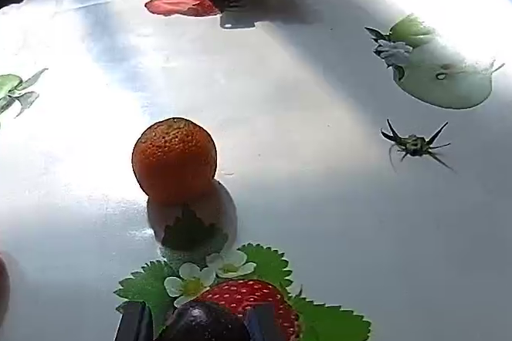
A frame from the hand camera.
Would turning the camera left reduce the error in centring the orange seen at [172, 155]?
Yes
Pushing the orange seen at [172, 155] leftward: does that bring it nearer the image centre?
No
